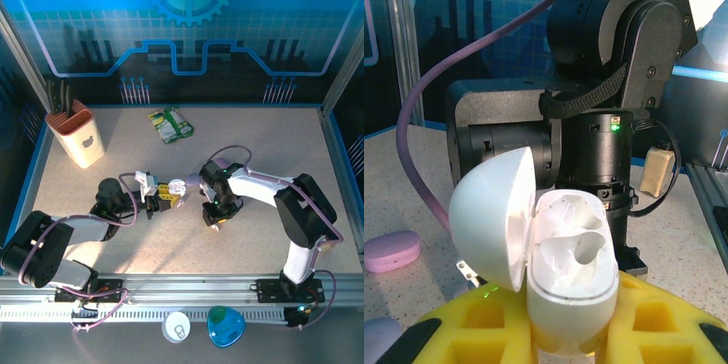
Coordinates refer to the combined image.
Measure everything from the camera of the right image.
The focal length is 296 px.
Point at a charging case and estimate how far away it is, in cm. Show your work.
Pixel: (571, 261)
Endpoints: (477, 167), (609, 320)
Span in the image = √((609 − 477)² + (320 − 167)²) = 202 px
Real span ≈ 4.4 cm
Depth = focal length × real span / span in the image = 296 × 4.4 / 202 = 6.4 cm
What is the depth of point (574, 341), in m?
0.061
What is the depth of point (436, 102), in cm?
79.2
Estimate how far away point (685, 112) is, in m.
0.670
